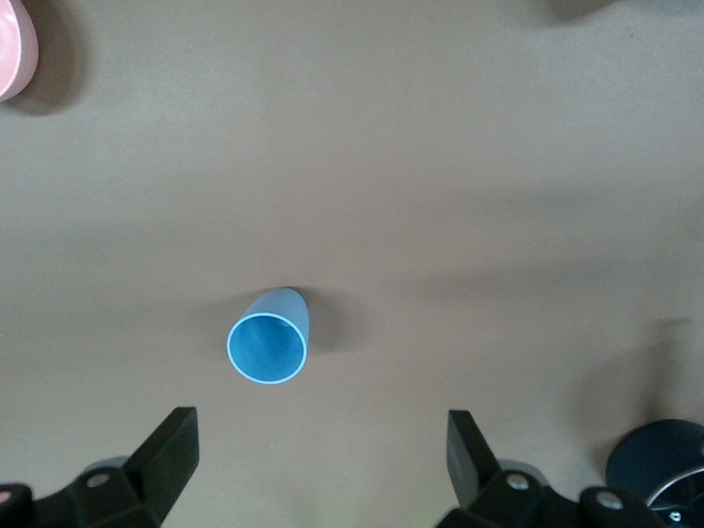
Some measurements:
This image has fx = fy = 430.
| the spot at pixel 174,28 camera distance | 16.8 in |
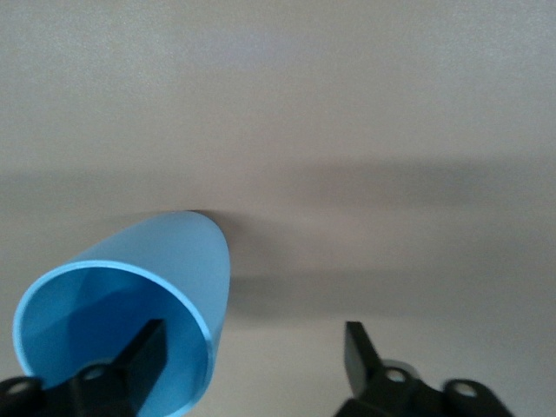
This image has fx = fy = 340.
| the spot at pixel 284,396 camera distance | 10.5 in |
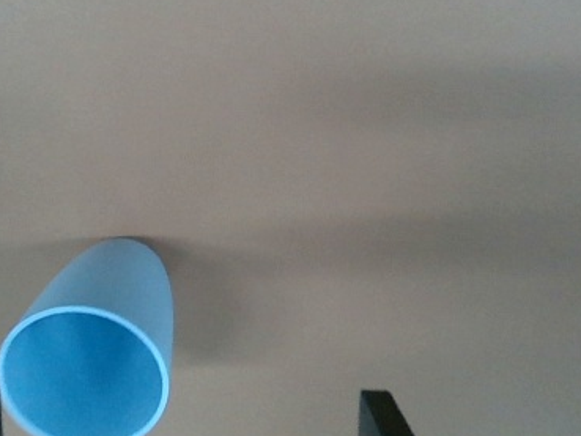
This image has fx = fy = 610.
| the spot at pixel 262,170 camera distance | 13.8 in |
